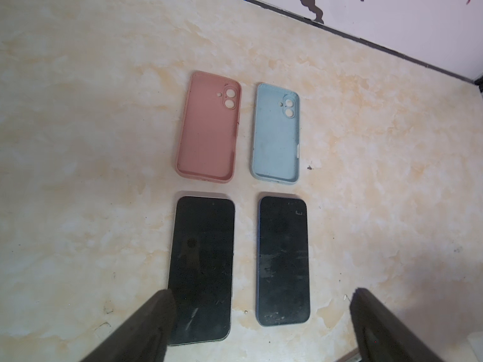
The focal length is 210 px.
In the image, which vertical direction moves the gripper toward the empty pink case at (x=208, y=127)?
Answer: up
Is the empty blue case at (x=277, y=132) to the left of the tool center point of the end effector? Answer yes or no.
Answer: no
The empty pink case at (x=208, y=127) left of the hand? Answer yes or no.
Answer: yes
